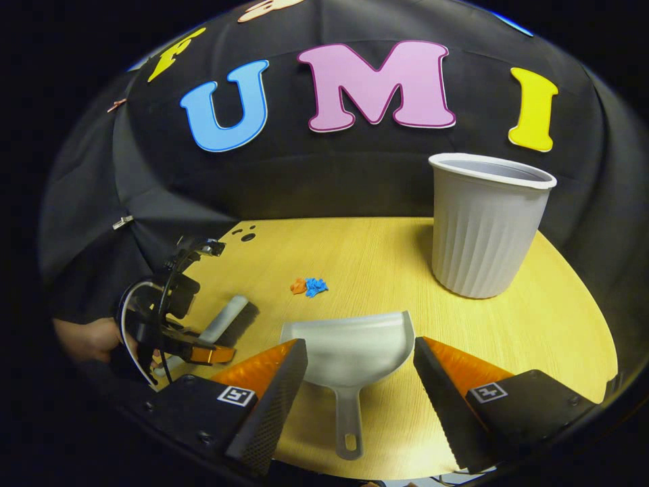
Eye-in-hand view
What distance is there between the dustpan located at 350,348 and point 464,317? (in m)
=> 0.197 m
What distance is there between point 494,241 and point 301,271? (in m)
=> 0.393 m
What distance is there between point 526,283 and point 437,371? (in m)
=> 0.407 m
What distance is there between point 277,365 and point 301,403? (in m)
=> 0.202 m
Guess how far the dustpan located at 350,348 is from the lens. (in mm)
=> Close to 284 mm.
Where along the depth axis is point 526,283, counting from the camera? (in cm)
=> That's 29.0 cm.
